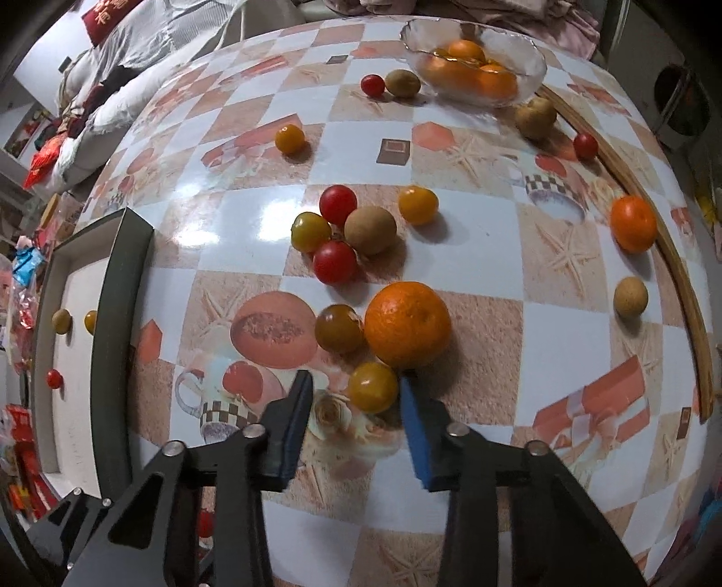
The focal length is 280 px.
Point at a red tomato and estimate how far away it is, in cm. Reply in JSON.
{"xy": [337, 202], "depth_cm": 13.8}
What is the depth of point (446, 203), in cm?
14.7
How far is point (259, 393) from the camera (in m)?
0.14
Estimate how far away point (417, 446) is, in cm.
8.2
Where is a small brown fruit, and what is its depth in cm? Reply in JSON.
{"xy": [402, 82], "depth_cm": 15.9}
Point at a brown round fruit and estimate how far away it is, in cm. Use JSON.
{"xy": [339, 327], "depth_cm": 12.1}
